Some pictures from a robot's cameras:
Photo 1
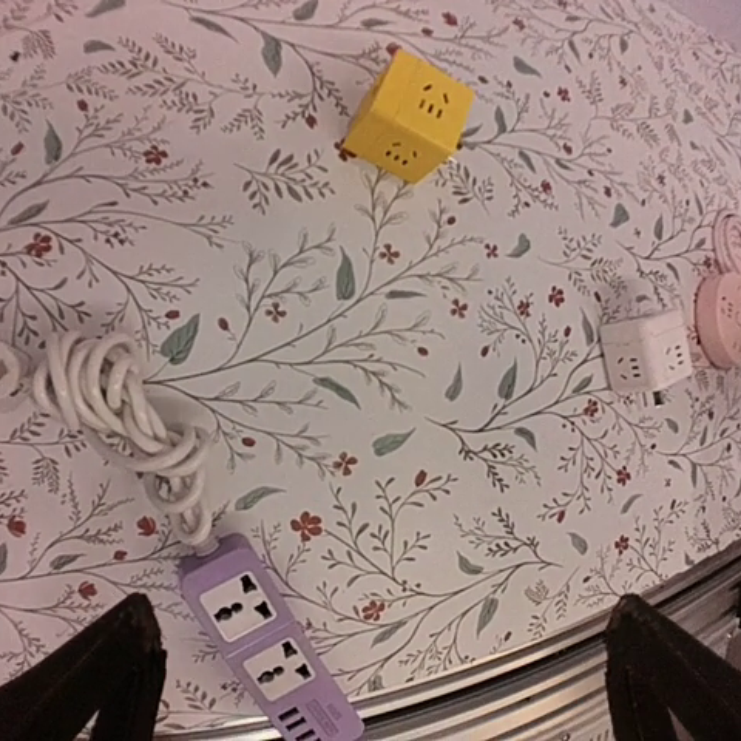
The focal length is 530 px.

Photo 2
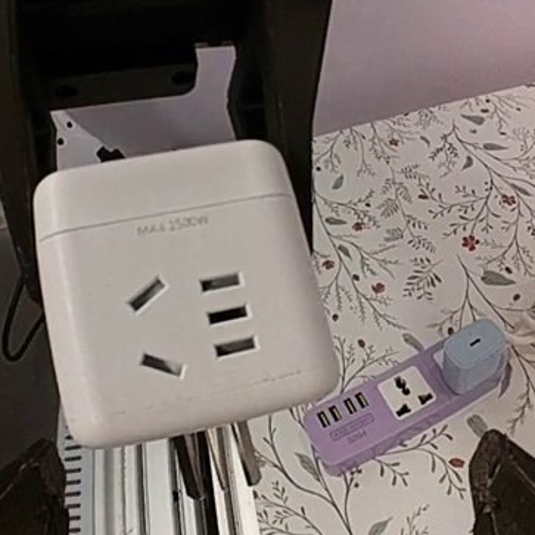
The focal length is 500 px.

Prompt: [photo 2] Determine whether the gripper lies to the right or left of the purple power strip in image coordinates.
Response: left

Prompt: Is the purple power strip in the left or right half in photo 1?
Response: left

